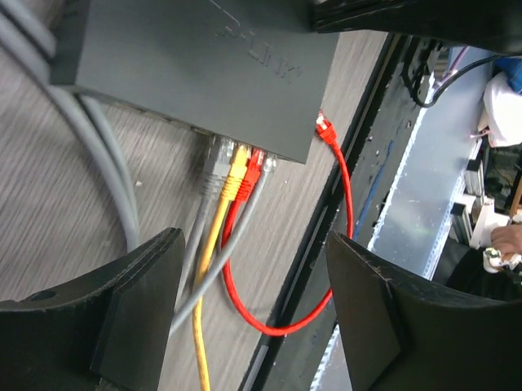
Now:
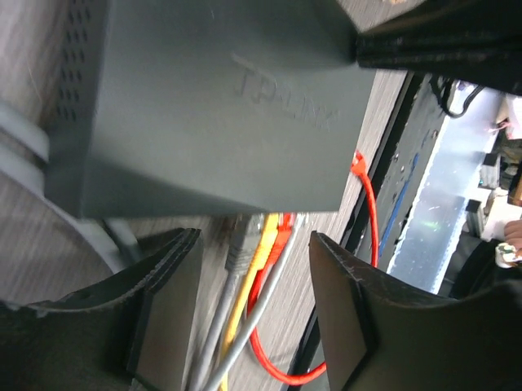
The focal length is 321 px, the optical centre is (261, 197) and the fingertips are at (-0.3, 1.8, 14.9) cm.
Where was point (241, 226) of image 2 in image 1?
[213, 154]
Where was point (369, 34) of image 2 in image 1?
[322, 4]
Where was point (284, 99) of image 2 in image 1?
[247, 42]
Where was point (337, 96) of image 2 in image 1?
[297, 53]
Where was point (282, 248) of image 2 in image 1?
[252, 187]
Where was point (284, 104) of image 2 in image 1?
[247, 46]
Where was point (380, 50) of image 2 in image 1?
[331, 15]
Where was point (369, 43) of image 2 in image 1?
[322, 9]
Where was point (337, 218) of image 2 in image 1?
[311, 184]
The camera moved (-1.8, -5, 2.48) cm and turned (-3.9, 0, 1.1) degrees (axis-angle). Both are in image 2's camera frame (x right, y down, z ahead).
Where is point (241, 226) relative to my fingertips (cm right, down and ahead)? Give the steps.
Match in image 1: (213, 154)
Lens distortion: small
Corrected for the turn = (213, 154) rotated by (3.9, 0, -1.1) degrees = (211, 132)
Shift in y = 132 - 226 = -94 px
Pixels from centre = 132 - 197 = -65 px
Depth = (focal length * move down - pixels from centre * move ahead) / shift = (321 * (-5) - (-65) * 2.48) / (-94) = (-1605 - (-161.2)) / (-94) = -1443.8 / (-94) = 15.4 cm
Right of the camera = (x - centre x) * depth / focal length = (241 - 261) * 15.4 / 321 = -1.0 cm
Down from the camera = (y - centre y) * depth / focal length = (226 - 197) * 15.4 / 321 = 1.4 cm
From the fingertips = (right, down, depth) - fingertips = (-1.0, 1.4, 15.4) - (-0.3, 1.8, 14.9) = (-0.7, -0.4, 0.5) cm
Would closing now pinch that exact spot? maybe
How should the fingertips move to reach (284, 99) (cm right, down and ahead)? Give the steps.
Match in image 1: (247, 42)
Lens distortion: small
Corrected for the turn = (247, 42) rotated by (3.9, 0, -1.1) degrees = (243, 14)
Shift in y = 14 - 99 = -85 px
Pixels from centre = 14 - 197 = -183 px
Depth = (focal length * move down - pixels from centre * move ahead) / shift = (321 * (-5) - (-183) * 2.48) / (-85) = (-1605 - (-453.84)) / (-85) = -1151.16 / (-85) = 13.5 cm
Right of the camera = (x - centre x) * depth / focal length = (284 - 261) * 13.5 / 321 = 1.0 cm
Down from the camera = (y - centre y) * depth / focal length = (99 - 197) * 13.5 / 321 = -4.1 cm
From the fingertips = (right, down, depth) - fingertips = (1.0, -4.1, 13.5) - (-0.3, 1.8, 14.9) = (1.3, -5.9, -1.4) cm
Would closing now pinch that exact spot? no
